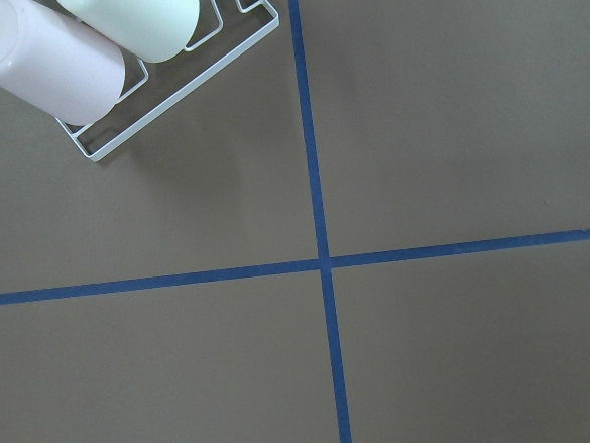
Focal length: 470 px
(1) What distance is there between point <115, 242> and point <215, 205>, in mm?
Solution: ~97 millimeters
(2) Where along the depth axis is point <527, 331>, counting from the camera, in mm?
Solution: Roughly 406 millimeters from the viewpoint.
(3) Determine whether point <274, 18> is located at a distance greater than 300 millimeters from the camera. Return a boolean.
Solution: true
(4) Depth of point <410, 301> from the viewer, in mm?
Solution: That's 413 millimeters.
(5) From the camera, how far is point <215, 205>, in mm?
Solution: I'd say 431 millimeters.
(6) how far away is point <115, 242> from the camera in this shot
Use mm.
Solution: Roughly 428 millimeters from the viewpoint.
